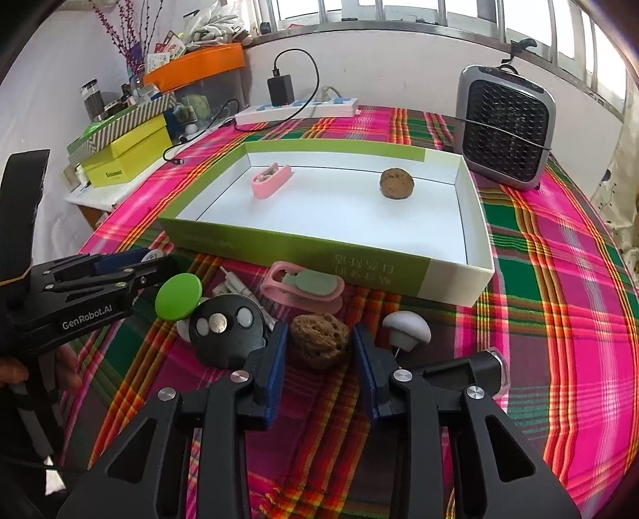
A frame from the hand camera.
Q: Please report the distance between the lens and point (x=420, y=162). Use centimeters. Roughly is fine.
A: 21 cm.
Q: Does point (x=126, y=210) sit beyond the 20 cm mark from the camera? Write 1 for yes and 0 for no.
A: 1
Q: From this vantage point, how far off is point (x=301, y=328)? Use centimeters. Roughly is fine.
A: 11 cm.
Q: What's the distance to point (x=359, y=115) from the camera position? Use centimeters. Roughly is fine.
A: 39 cm.
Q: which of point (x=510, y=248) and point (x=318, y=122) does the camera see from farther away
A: Point (x=318, y=122).
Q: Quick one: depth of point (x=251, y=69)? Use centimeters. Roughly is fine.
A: 50 cm.
